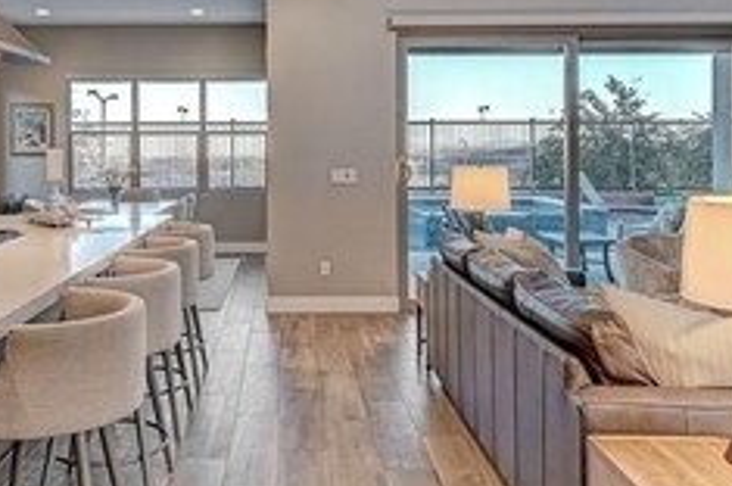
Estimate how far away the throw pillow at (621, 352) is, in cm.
245.5
